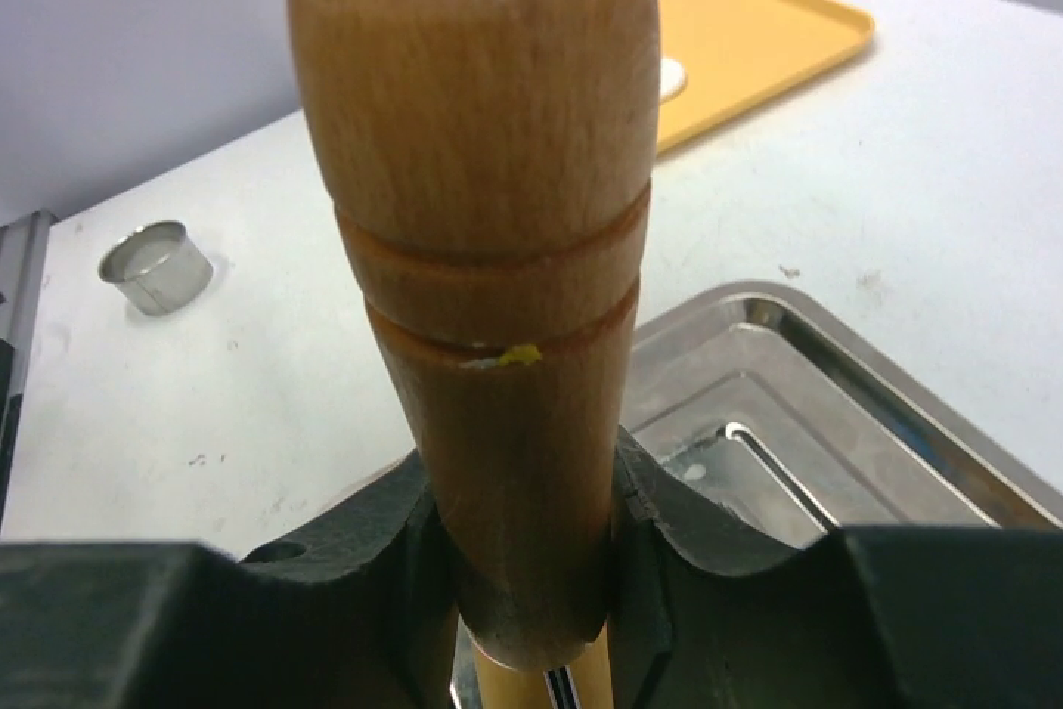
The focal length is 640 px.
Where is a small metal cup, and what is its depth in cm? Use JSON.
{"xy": [158, 269], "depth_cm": 41.2}
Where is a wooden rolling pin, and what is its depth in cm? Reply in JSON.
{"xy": [480, 99], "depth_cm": 3.9}
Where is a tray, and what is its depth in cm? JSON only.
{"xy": [749, 45], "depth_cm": 47.1}
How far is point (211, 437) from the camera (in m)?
0.34
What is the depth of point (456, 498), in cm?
7.9
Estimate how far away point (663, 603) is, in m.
0.08
